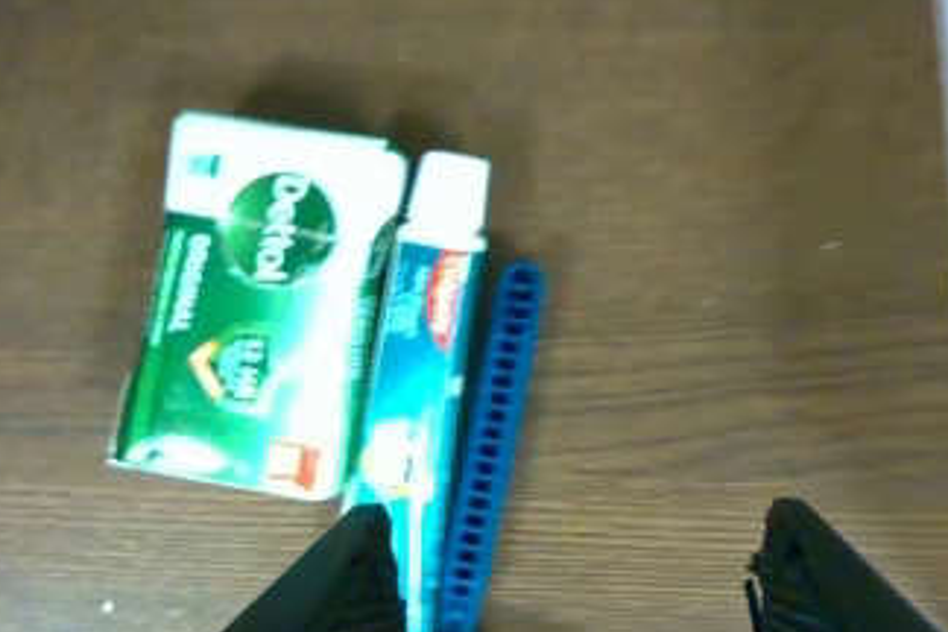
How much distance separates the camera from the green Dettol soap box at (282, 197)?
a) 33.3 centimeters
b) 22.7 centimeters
b
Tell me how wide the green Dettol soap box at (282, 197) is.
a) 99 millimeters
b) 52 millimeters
b
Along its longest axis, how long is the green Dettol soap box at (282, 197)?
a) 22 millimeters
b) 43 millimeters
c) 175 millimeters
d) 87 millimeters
d
